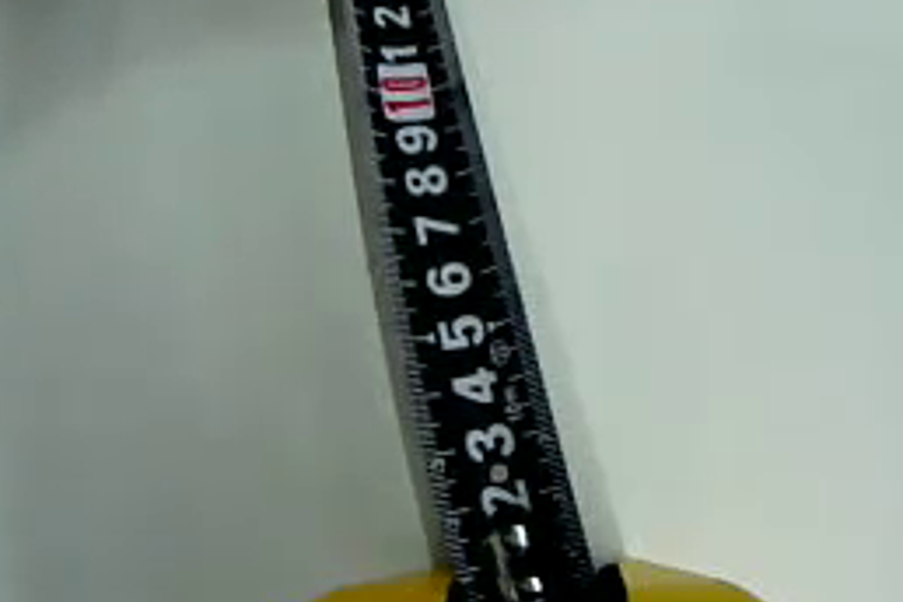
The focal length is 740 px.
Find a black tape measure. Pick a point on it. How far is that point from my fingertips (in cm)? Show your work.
Where the fingertips would meet: pixel (531, 557), depth: about 12.5 cm
Black tape measure: pixel (463, 355), depth: about 12.5 cm
Forward = object depth - fingertip depth = 12.5 - 12.5 = 0.0 cm
Right of the fingertips: about -1.2 cm
Down from the fingertips: about -3.9 cm
Straight-line distance = sqrt(forward^2 + right^2 + down^2) = sqrt(0.0^2 + (-1.2)^2 + (-3.9)^2) = 4.1 cm
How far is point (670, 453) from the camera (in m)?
0.14
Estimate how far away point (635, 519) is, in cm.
13.0
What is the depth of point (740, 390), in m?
0.14
